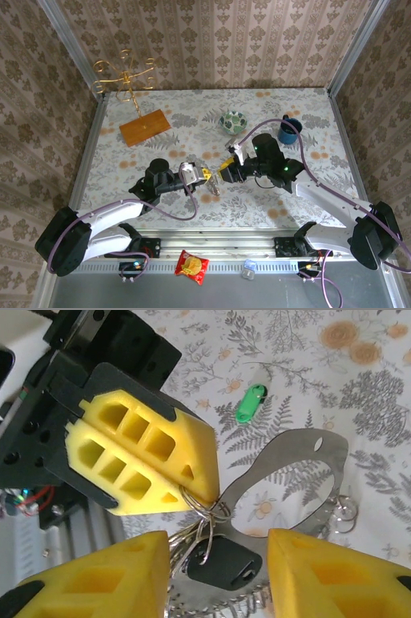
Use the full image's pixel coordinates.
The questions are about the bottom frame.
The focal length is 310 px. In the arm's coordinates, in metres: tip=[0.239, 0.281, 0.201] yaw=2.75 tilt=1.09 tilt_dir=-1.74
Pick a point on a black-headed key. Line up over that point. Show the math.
Black-headed key: pixel (229, 564)
Going straight down, the gripper lands at: (315, 600)
Offset right in the picture: about -0.020 m
Offset up in the picture: about 0.007 m
Picture right, in the arm's axes = (cos(yaw), sin(yaw)) = (cos(2.75), sin(2.75)) = (-0.924, 0.382)
Picture up, in the arm's axes = (-sin(yaw), cos(yaw)) = (-0.382, -0.924)
Move = offset right * picture right + offset up * picture up = -0.020 * (-0.924, 0.382) + 0.007 * (-0.382, -0.924) = (0.016, -0.014) m
Target = tip + move = (0.239, 0.281) + (0.016, -0.014) = (0.255, 0.267) m
Distance to move = sqrt(0.016^2 + (-0.014)^2) = 0.021 m
Lined up to begin with (within 0.02 m)? 0.021 >= 0.02, so no
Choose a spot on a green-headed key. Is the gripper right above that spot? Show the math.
Green-headed key: pixel (251, 403)
Going straight down, the gripper lands at: (315, 600)
Offset right in the picture: about -0.032 m
Offset up in the picture: about 0.195 m
Picture right, in the arm's axes = (cos(yaw), sin(yaw)) = (cos(2.75), sin(2.75)) = (-0.924, 0.382)
Picture up, in the arm's axes = (-sin(yaw), cos(yaw)) = (-0.382, -0.924)
Move = offset right * picture right + offset up * picture up = -0.032 * (-0.924, 0.382) + 0.195 * (-0.382, -0.924) = (-0.045, -0.192) m
Target = tip + move = (0.239, 0.281) + (-0.045, -0.192) = (0.194, 0.089) m
Distance to move = sqrt((-0.045)^2 + (-0.192)^2) = 0.197 m
Lined up (within 0.02 m)? 0.197 >= 0.02, so no
